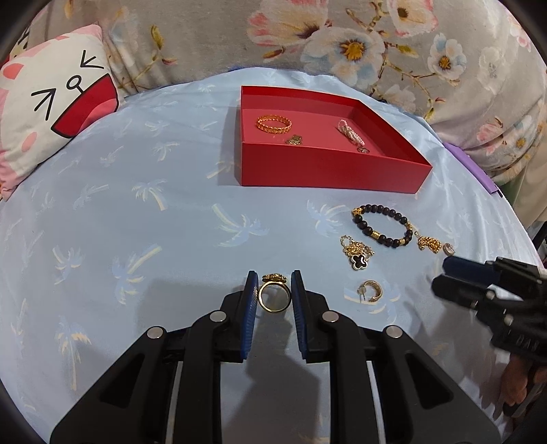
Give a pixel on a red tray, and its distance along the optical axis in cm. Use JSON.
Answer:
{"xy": [328, 171], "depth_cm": 20.4}

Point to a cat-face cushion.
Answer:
[51, 113]

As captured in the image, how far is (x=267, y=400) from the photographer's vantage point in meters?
0.09

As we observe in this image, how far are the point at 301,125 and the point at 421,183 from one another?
0.702 ft

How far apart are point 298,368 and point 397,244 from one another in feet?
0.46

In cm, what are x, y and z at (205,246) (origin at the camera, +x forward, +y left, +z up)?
(15.2, 5.1, -1.9)

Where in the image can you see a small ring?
[449,248]

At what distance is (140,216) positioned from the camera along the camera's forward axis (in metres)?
0.16

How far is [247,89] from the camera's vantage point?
0.33m

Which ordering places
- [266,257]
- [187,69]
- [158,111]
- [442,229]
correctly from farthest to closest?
[187,69] > [158,111] > [442,229] > [266,257]

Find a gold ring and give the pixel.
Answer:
(274, 296)

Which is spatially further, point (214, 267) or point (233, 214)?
point (233, 214)

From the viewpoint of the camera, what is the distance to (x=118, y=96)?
1.078 feet

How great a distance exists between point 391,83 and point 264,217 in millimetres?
583

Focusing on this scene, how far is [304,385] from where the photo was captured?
3.68 inches

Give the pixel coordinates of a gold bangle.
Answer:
(274, 123)

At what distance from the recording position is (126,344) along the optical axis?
0.297ft

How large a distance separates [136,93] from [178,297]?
56.9cm

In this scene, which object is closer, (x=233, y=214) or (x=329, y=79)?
(x=233, y=214)

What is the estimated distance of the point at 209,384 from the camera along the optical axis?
45mm

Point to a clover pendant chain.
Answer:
(357,254)

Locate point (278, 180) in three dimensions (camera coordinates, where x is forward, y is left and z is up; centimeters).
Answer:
(20.6, -0.4, 4.1)

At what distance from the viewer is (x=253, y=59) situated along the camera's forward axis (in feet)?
1.31
